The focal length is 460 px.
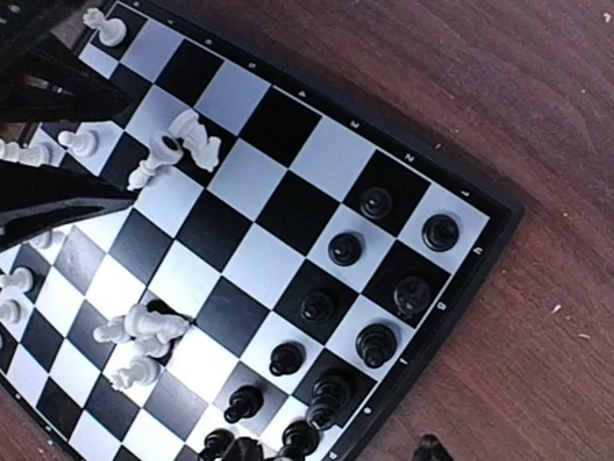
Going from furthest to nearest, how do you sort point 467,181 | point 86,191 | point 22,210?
point 467,181 → point 86,191 → point 22,210

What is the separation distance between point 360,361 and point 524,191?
12.1 cm

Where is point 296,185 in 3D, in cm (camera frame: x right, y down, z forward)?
(-0.5, -2.2, 22.7)

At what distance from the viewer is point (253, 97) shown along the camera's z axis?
23.3 cm

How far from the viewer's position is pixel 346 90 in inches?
9.46

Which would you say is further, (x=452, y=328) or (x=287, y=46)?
(x=287, y=46)

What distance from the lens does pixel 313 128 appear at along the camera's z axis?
22.6 centimetres

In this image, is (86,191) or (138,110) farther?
(138,110)

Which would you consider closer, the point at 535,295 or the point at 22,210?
the point at 22,210

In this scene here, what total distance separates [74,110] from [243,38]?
0.327 feet

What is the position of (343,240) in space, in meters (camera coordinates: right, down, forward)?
(0.017, 0.004, 0.217)

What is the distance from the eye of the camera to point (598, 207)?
0.213 metres

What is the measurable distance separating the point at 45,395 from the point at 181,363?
0.110m

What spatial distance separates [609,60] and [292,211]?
0.655ft

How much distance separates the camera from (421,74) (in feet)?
0.764

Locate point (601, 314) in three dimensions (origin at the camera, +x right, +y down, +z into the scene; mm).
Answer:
(156, 47, 210)

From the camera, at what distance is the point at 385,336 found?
211mm

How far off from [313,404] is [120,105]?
0.168 meters

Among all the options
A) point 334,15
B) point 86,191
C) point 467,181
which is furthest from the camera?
point 334,15

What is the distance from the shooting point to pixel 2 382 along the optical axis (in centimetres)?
26.4

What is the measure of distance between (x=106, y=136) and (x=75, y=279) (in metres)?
0.086

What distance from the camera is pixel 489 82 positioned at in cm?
22.6

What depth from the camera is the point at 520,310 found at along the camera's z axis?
0.720 ft
